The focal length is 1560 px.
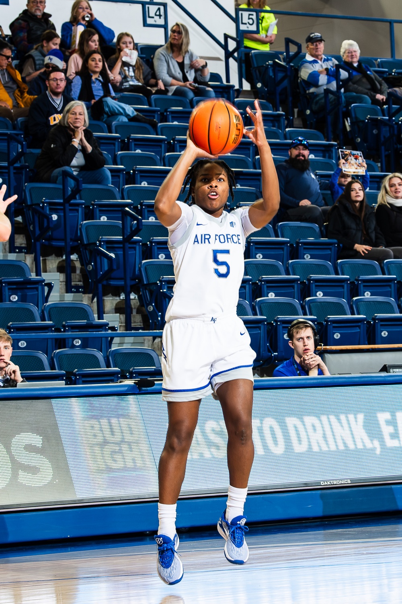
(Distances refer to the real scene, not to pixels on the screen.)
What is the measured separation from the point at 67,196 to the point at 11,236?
2.97 ft

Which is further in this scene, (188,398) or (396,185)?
(396,185)

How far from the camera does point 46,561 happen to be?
695cm

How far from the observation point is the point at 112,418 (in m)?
8.27

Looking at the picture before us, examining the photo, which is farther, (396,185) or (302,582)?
(396,185)

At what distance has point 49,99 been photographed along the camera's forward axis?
59.7ft

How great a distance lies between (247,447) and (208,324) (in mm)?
542

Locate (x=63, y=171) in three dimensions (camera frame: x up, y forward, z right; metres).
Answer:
(1.31, 15.62, -1.37)

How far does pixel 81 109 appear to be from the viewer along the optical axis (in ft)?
55.4

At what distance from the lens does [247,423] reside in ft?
21.4

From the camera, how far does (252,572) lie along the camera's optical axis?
6.23 m

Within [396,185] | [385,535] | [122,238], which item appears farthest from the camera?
[396,185]

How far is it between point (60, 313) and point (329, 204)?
7.37m

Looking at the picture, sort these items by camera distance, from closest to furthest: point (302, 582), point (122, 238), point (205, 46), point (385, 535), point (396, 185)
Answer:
point (302, 582)
point (385, 535)
point (122, 238)
point (396, 185)
point (205, 46)

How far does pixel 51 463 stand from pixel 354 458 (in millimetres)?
1842

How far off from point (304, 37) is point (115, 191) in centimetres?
1667

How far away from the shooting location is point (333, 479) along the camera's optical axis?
28.4 feet

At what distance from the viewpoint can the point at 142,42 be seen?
25875 millimetres

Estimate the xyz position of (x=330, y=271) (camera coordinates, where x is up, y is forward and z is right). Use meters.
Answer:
(0.32, 16.83, 1.39)

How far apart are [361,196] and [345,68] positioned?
6.93m

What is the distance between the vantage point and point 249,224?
7117 mm

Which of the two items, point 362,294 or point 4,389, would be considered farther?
point 362,294

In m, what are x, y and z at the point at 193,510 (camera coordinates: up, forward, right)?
(-1.09, 8.16, -0.04)
